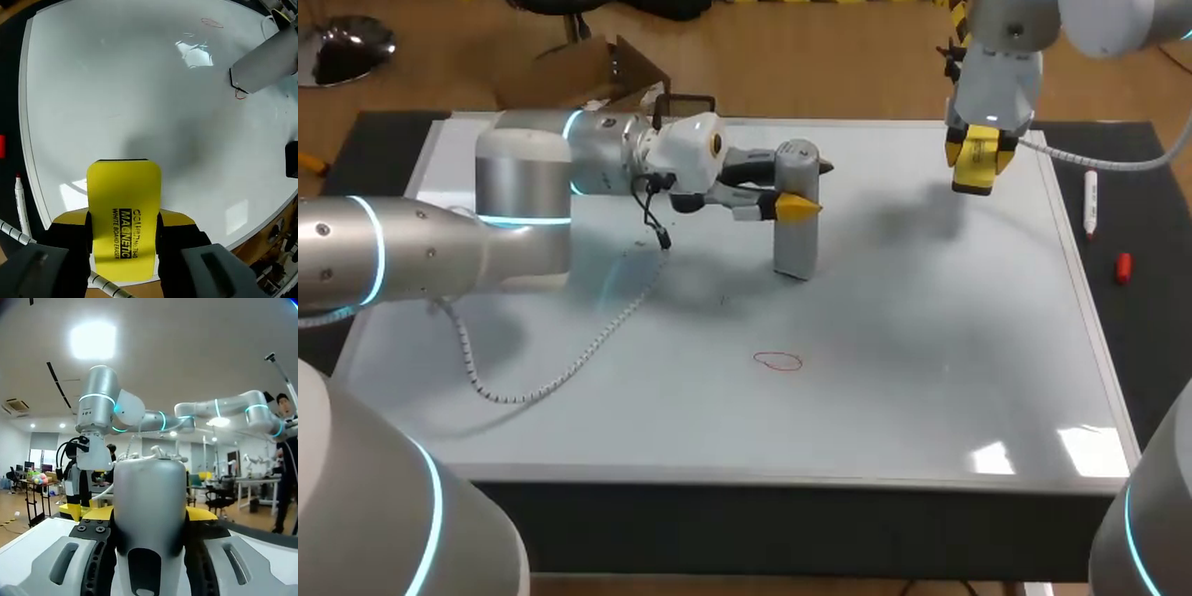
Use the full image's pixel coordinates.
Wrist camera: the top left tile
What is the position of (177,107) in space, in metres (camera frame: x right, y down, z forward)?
(0.039, -0.055, 0.195)

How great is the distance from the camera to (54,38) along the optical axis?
170 millimetres

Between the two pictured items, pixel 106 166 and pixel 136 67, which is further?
pixel 136 67

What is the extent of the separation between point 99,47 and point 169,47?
0.108 meters

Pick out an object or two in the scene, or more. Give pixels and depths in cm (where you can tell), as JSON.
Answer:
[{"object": "probe", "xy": [274, 56]}, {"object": "eraser", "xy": [124, 214], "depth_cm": 9.2}]

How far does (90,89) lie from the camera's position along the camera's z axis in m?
0.178

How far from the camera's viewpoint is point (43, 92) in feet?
0.551

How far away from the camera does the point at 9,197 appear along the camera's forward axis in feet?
0.521

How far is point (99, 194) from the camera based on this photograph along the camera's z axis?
0.294 feet

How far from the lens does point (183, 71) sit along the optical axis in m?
0.198

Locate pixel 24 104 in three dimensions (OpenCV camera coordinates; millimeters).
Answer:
(-185, -68, 162)

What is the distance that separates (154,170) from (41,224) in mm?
208

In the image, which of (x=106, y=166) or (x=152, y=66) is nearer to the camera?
(x=106, y=166)

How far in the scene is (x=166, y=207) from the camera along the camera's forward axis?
0.623ft

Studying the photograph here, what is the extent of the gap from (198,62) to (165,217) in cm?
22.2

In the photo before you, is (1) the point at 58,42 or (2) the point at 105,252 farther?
(1) the point at 58,42

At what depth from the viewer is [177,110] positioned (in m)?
0.195

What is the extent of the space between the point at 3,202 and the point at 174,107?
31.9cm
